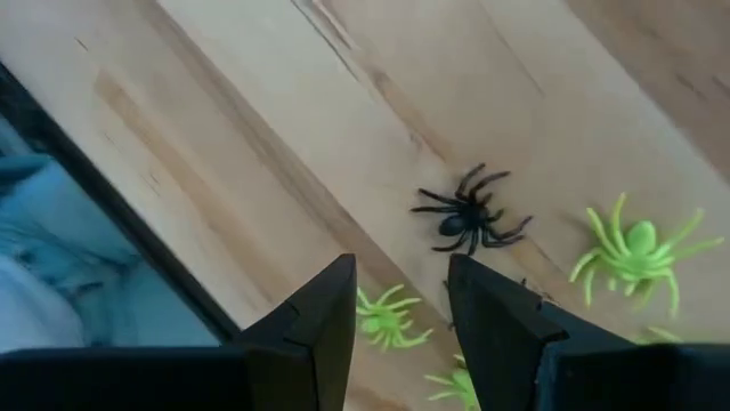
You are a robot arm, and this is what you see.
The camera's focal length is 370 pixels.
(1) Measure the straight-line distance from the black spider located at <470, 217> to the point at <405, 39>.
Solution: Approximately 56 millimeters.
(2) What's the distance from my viewpoint to the black spider located at <470, 217>?
Solution: Approximately 116 millimeters.
(3) What is the depth value of the point at <242, 287>?
Solution: Approximately 173 millimeters.
